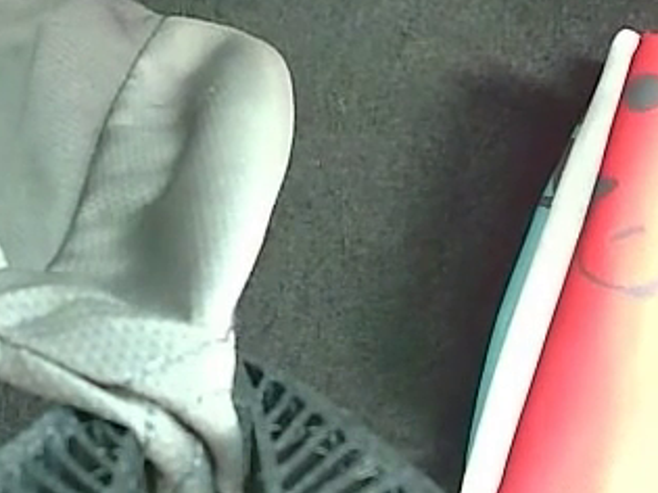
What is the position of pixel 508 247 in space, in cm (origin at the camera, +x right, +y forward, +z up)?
(5.3, 28.2, 0.0)

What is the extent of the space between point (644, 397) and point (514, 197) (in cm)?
7.8

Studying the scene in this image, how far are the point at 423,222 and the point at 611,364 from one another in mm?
73

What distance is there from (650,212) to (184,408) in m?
0.147

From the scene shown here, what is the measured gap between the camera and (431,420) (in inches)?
11.07

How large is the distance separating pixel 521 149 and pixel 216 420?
183 mm

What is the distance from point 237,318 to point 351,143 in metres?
0.060

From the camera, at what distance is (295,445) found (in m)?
0.112

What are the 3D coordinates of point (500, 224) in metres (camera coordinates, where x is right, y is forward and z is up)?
(0.050, 0.282, 0.007)

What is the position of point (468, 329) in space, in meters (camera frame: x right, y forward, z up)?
(0.041, 0.282, -0.024)

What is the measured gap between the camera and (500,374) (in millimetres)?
243

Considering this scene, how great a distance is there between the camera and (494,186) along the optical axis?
28.0 centimetres

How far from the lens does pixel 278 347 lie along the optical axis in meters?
0.269

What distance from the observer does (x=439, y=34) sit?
27.4 cm

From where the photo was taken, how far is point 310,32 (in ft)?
0.872

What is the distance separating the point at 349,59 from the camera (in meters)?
0.269

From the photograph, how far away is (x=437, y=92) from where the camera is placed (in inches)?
10.81

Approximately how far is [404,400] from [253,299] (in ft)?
0.177
